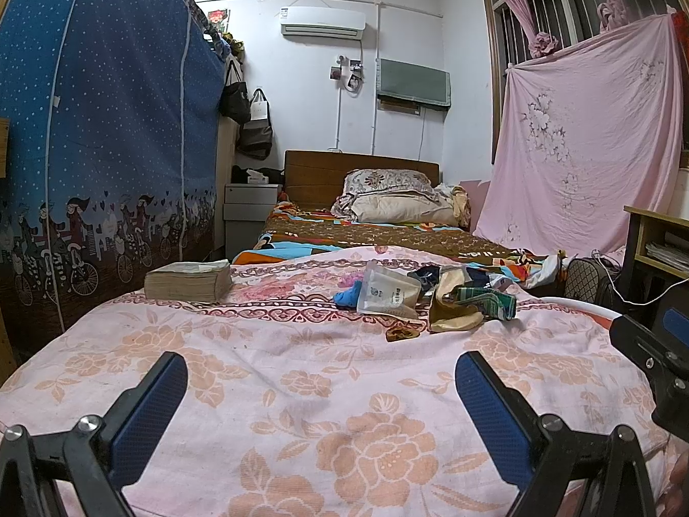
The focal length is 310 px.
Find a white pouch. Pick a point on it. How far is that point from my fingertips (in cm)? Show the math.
Where the fingertips would meet: at (317, 349), depth ~ 13.1 cm
White pouch: at (390, 292), depth ~ 32.2 cm
Forward = object depth - fingertip depth = 32.2 - 13.1 = 19.1 cm
Right of the fingertips ~ 7.6 cm
Down from the fingertips ~ -0.9 cm
Straight-line distance = sqrt(forward**2 + right**2 + down**2) = sqrt(19.1**2 + 7.6**2 + (-0.9)**2) = 20.6 cm
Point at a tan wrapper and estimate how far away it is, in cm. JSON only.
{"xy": [451, 310], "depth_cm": 27.7}
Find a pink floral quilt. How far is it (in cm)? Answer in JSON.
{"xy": [323, 402], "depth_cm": 18.5}
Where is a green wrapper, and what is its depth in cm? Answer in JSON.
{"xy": [489, 300], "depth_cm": 27.2}
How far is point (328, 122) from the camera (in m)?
2.653
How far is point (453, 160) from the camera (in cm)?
253.6
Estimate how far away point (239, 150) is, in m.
2.588
